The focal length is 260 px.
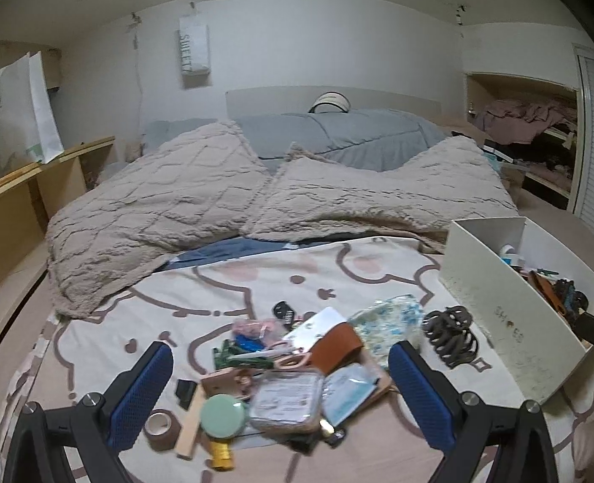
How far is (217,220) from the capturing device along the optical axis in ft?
1.947

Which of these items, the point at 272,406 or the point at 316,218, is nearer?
the point at 272,406

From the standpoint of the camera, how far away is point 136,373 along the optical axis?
2.83 inches

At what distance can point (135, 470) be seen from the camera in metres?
0.144

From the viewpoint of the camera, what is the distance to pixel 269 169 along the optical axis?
80.0 centimetres

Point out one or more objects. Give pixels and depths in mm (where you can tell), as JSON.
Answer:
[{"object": "floral pouch", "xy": [387, 324], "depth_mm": 297}, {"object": "brown tape roll", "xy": [162, 430], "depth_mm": 181}, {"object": "wooden shelf", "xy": [7, 217]}, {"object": "green round lid", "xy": [224, 415], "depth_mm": 209}, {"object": "grey duvet", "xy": [344, 141], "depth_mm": 851}, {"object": "clear packet", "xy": [286, 400]}]

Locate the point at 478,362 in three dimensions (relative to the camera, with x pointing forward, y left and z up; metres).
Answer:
(0.256, -0.247, -0.151)

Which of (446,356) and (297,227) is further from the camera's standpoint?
(297,227)

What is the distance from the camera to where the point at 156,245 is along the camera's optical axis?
19.47 inches

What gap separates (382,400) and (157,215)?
1.797 feet

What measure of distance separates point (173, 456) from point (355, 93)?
1.394 meters

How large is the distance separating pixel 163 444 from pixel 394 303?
1.040 ft

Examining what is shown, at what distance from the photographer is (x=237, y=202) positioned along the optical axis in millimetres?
639

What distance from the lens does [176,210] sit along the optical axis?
21.79 inches

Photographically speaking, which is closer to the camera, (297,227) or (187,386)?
(187,386)

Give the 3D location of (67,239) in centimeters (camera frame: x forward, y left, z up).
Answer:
(38.4, 47.5, 2.1)

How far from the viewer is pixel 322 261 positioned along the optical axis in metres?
0.455

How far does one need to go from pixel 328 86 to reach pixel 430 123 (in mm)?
492
